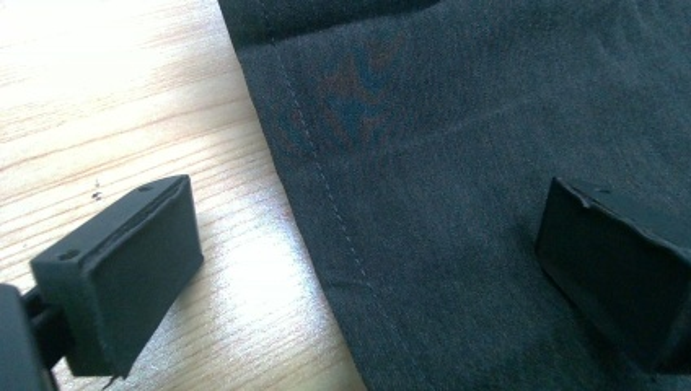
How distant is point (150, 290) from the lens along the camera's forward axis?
0.068 meters

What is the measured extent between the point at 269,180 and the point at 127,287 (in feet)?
0.157

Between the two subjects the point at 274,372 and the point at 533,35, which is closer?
the point at 274,372

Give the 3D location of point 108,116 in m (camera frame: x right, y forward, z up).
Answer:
(-0.076, 0.112, 0.025)

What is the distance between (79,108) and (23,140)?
0.058ft

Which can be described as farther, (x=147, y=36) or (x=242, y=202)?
(x=147, y=36)

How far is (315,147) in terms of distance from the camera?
0.315ft

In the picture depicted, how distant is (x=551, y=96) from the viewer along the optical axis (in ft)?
0.368

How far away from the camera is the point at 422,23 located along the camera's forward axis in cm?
11.5

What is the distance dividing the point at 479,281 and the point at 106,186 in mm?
106

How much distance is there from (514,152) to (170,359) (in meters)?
0.107

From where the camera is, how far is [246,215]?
4.00 inches

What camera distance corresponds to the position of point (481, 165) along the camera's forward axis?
0.328ft

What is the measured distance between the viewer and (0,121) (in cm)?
10.9

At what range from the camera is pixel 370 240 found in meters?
0.089

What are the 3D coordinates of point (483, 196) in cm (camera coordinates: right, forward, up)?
(3.7, 9.6, 0.0)

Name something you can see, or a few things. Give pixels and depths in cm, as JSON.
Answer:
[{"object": "garment", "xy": [489, 163], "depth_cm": 10.0}]

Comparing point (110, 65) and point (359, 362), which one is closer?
point (359, 362)
